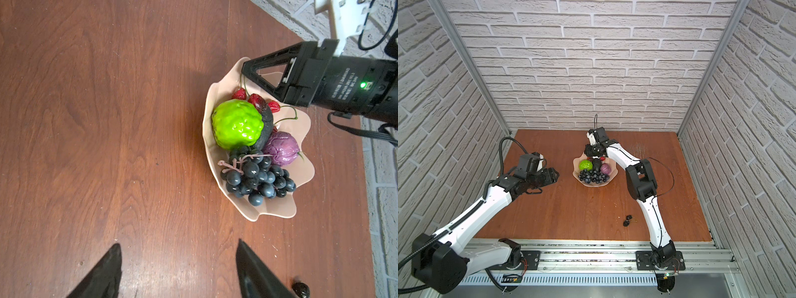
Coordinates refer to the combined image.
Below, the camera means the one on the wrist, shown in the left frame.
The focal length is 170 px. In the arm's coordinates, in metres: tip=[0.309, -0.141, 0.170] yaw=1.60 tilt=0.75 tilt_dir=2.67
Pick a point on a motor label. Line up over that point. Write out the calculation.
Motor label: pixel (344, 84)
Spot straight below the gripper: (132, 211)
Offset right in the picture ≈ 0.225 m
Offset up in the picture ≈ 0.149 m
Picture right, in the arm's axes = (cos(yaw), sin(yaw)) = (cos(1.60), sin(1.60)) = (-0.029, 1.000)
Picture up, in the arm's axes = (-sin(yaw), cos(yaw)) = (-1.000, -0.029)
Move = offset right * picture right + offset up * picture up = 0.225 * (-0.029, 1.000) + 0.149 * (-1.000, -0.029) = (-0.156, 0.221) m
New position = tip + move = (0.309, -0.141) + (-0.156, 0.221) = (0.153, 0.080) m
Distance to move = sqrt((-0.156)^2 + 0.221^2) = 0.271 m
Already lined up (within 0.02 m)? 0.271 >= 0.02, so no
